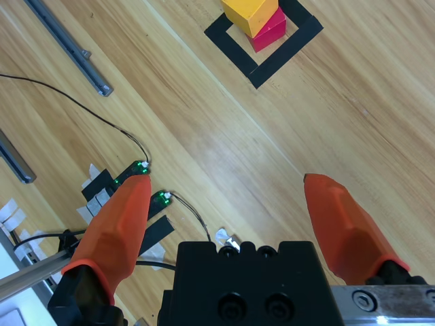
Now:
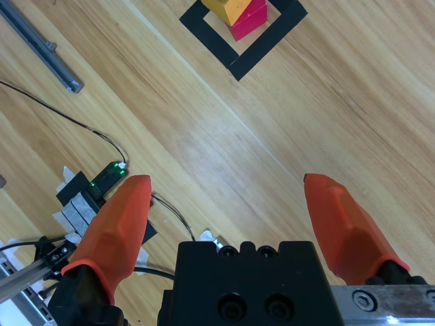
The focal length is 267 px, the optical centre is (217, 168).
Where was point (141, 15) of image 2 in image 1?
[169, 28]
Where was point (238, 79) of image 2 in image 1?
[256, 87]
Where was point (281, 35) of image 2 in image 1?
[298, 48]
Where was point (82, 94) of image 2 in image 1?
[111, 98]
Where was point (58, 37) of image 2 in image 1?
[93, 46]
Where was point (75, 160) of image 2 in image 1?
[101, 159]
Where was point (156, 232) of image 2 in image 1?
[173, 229]
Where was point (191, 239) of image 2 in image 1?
[206, 237]
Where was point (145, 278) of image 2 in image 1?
[161, 273]
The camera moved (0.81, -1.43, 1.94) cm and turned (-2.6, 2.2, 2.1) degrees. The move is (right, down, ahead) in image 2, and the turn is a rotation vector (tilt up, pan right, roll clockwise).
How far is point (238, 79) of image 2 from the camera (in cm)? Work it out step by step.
Match in image 1: (256, 87)
Lens distortion: small
Corrected for the turn = (256, 87) rotated by (2.6, -2.2, -2.1) degrees = (243, 73)
Disparity in y = 73 - 79 = -6 px, too small to triangulate
Depth by eye ≈ 30.6 cm
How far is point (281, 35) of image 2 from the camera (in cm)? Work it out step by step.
Match in image 1: (298, 48)
Lens distortion: small
Corrected for the turn = (298, 48) rotated by (2.6, -2.2, -2.1) degrees = (284, 32)
Disparity in x = 284 - 281 = 3 px, too small to triangulate
Depth by eye ≈ 29.2 cm
